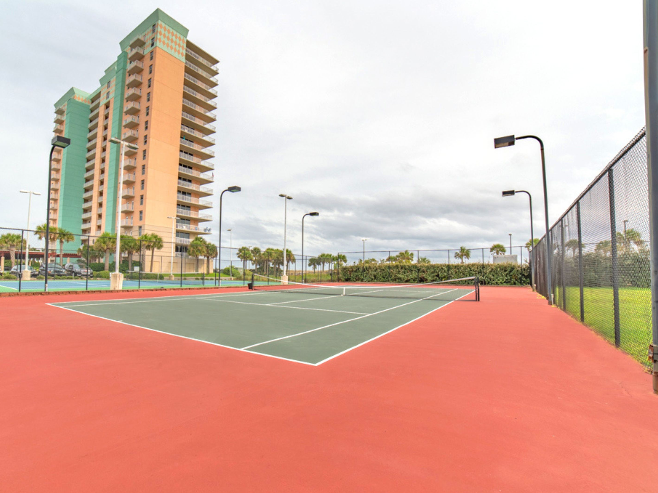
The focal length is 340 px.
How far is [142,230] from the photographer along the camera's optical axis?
168 ft

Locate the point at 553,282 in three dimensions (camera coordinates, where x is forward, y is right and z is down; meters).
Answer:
(16.30, 10.42, 1.67)

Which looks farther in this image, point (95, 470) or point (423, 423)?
point (423, 423)

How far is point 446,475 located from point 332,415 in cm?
124

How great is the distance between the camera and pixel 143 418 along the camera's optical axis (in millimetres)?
3250

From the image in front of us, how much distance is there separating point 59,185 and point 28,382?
8903 centimetres

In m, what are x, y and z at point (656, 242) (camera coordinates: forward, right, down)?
(4.28, 3.94, -0.05)

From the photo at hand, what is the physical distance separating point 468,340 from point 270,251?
72.9m

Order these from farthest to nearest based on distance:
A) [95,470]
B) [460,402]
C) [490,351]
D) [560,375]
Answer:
[490,351], [560,375], [460,402], [95,470]

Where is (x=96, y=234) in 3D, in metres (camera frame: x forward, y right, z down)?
(61.76, -44.47, -2.31)

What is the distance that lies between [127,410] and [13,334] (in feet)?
19.9

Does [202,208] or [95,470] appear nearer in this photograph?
[95,470]

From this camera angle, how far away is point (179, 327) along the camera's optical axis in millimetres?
8063

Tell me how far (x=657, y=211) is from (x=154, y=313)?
11618mm

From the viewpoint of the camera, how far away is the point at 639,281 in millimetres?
5612

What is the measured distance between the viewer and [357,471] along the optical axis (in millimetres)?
2483

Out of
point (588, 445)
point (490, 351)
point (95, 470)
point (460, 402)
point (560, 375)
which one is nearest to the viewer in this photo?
point (95, 470)

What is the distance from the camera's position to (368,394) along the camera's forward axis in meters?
4.00

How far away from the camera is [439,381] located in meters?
4.53

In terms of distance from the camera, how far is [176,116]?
5609 cm

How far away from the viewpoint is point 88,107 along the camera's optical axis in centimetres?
7228

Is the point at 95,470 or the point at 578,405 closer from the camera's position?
the point at 95,470

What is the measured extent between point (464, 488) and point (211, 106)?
71.7 meters
